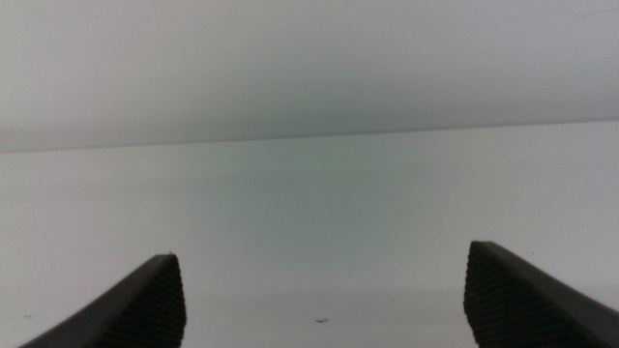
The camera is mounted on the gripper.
Need the farther of the spot at pixel 343,194 and the spot at pixel 83,142 from the camera.
The spot at pixel 83,142.

The spot at pixel 502,87 to the spot at pixel 603,204, how far?
246 millimeters.

Compute the depth of the spot at pixel 144,169 in camera coordinates.
558 millimeters.

closest to cam between the spot at pixel 499,29 and the spot at pixel 603,204?
The spot at pixel 603,204.

